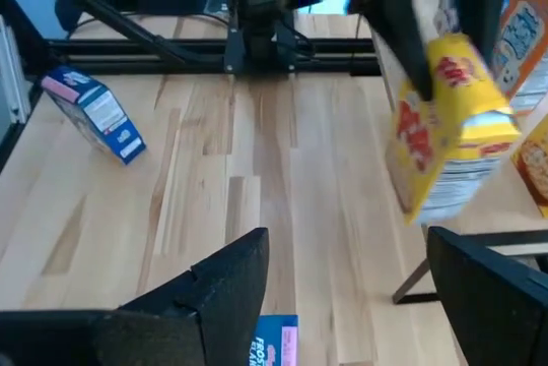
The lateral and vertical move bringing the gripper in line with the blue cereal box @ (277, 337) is 0.05 m left and 0.15 m down.
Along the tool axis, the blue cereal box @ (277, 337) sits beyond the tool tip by 0.10 m.
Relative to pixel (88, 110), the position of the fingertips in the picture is lower.
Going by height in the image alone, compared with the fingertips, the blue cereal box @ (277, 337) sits lower.
